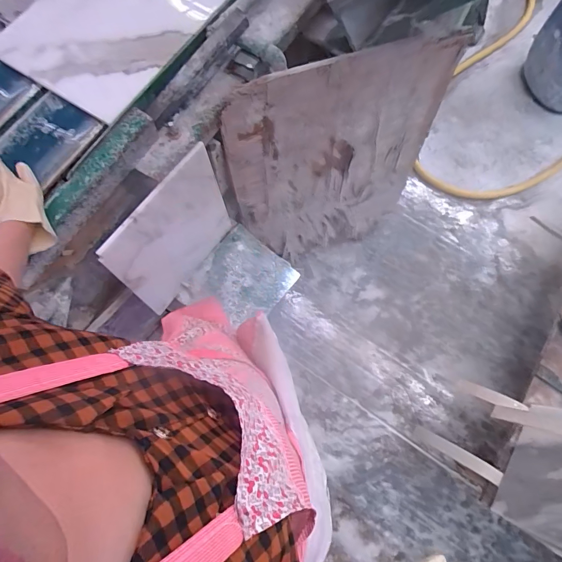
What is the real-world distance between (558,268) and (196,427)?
5.304 ft

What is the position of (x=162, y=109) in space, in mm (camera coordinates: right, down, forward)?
(-227, -329, 722)

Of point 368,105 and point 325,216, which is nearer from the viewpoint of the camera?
point 368,105

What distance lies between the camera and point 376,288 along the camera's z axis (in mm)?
1412

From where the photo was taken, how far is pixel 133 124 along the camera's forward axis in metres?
0.671

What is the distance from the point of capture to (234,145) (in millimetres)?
859

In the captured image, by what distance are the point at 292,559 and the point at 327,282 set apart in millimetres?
1183

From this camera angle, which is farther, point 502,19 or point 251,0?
point 502,19

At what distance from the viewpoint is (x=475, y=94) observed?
5.530ft

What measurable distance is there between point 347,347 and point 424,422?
0.346 m

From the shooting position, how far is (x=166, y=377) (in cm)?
30.7

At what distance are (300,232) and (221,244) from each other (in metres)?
0.348

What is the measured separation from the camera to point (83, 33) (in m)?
0.718

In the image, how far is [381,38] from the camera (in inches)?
29.87

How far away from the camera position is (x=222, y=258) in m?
1.007

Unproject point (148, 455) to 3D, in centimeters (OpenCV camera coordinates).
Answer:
(-8.0, 10.5, 22.6)

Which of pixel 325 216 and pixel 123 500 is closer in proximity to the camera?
pixel 123 500

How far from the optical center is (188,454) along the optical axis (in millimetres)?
244

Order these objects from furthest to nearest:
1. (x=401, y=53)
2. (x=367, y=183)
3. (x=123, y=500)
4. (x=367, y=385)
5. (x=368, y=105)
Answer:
1. (x=367, y=385)
2. (x=367, y=183)
3. (x=368, y=105)
4. (x=401, y=53)
5. (x=123, y=500)

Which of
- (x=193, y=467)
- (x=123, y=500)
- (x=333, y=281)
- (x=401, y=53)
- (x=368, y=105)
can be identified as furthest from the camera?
(x=333, y=281)

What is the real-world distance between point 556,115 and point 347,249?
1.140 meters

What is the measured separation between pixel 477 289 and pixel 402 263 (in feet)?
0.962

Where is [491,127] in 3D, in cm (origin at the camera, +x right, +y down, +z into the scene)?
(91.9, -66.9, 164.0)
